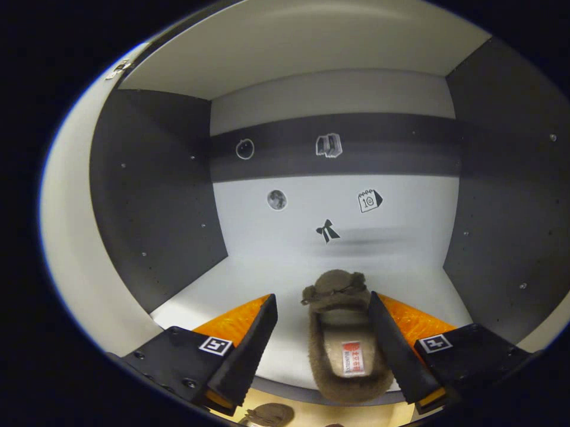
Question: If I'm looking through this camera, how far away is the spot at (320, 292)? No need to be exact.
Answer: 19 centimetres

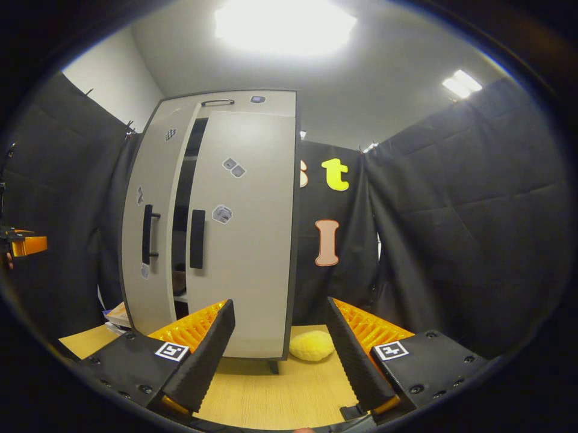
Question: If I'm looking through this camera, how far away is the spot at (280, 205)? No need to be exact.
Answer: 46 centimetres

